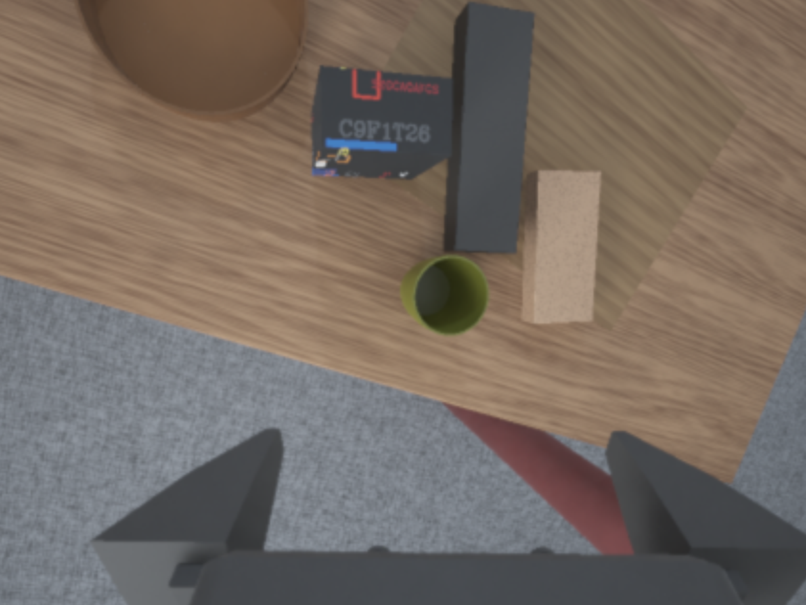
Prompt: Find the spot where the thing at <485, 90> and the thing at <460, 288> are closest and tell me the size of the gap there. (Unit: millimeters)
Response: 9 millimetres

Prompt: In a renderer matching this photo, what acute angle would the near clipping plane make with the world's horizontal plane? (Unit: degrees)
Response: 14°

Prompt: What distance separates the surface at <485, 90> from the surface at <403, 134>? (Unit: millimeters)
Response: 114 millimetres

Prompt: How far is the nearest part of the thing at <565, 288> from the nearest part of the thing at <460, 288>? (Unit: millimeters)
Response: 64 millimetres

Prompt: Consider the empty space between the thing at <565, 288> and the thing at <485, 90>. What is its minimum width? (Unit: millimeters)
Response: 18 millimetres

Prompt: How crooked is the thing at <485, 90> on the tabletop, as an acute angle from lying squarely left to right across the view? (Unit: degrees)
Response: 88°

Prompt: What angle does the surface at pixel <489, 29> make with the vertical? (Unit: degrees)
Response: 90°

